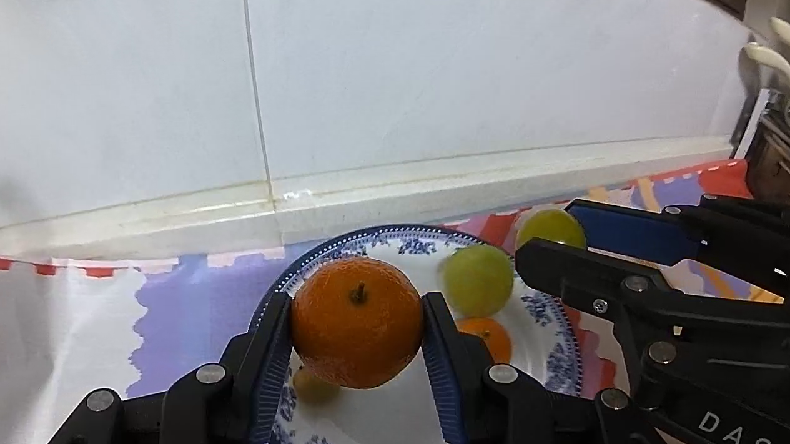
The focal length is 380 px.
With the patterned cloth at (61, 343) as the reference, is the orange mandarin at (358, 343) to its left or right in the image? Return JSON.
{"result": "right"}
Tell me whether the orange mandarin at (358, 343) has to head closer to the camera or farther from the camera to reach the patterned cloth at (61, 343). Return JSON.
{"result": "farther"}
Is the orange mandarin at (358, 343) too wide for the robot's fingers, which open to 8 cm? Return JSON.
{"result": false}
